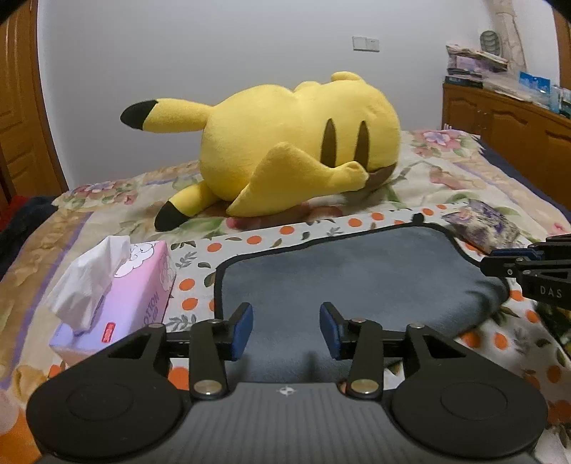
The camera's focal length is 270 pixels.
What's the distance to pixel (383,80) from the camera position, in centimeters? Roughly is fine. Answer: 133
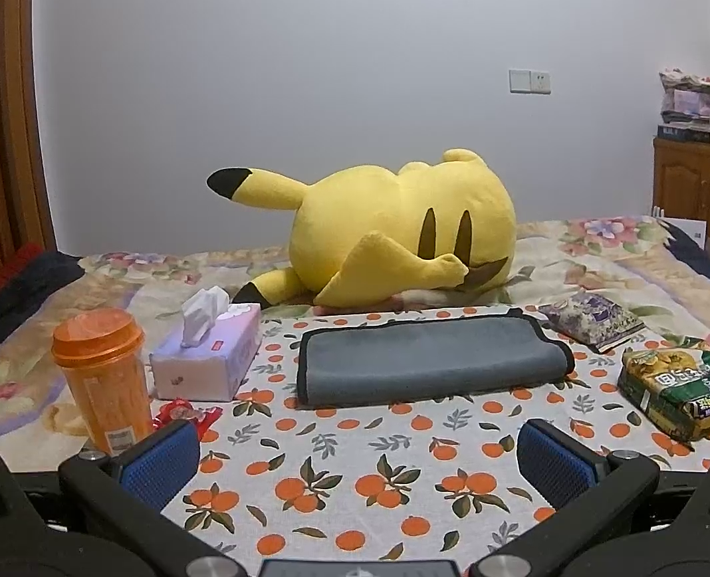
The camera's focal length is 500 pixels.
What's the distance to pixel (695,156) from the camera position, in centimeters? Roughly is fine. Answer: 154
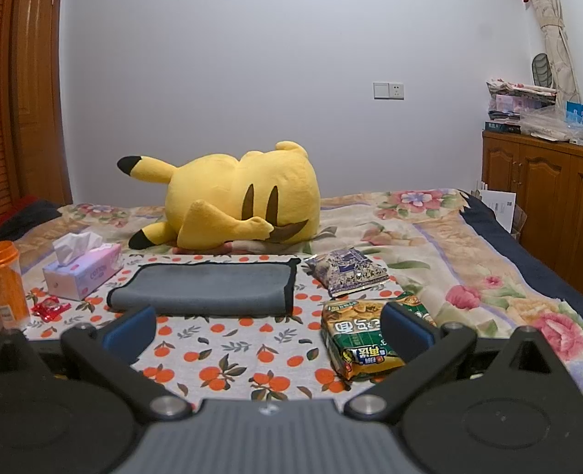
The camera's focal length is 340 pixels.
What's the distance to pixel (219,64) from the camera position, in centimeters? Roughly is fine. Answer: 168
